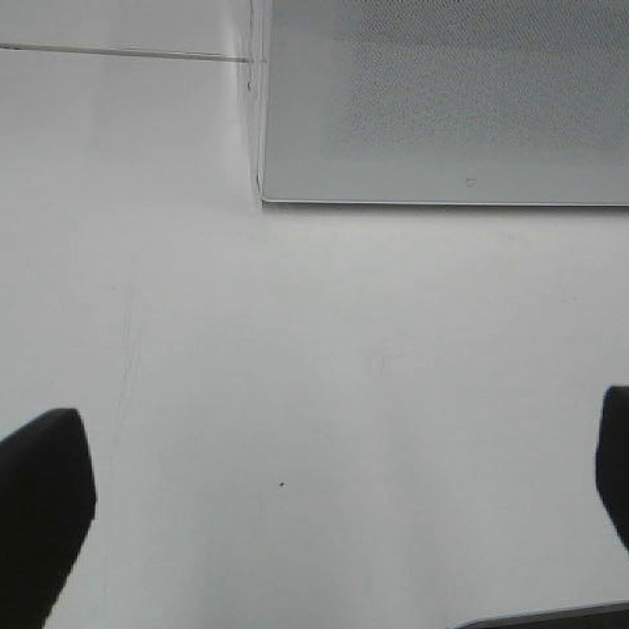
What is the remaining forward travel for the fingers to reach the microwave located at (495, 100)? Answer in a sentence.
In the pointing direction, the distance still to close between the jaws and the microwave located at (495, 100) is 37.9 centimeters.

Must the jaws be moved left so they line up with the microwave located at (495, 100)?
No.

